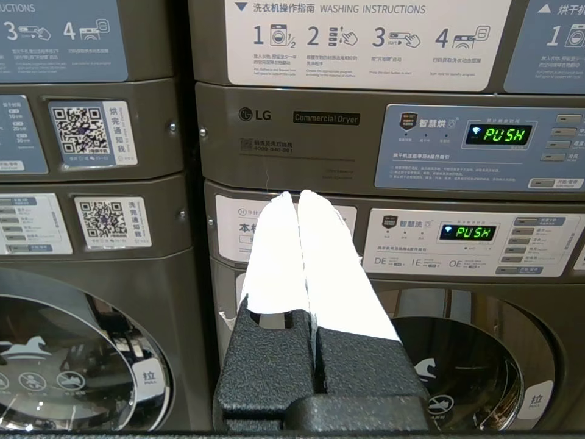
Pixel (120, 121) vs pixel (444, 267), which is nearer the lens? pixel (120, 121)
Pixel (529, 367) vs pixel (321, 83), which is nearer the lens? pixel (321, 83)
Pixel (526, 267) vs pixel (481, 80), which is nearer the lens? pixel (481, 80)
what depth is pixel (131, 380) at 0.742 meters
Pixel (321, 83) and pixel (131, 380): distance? 0.645 meters
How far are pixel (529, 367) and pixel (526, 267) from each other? 0.239 meters
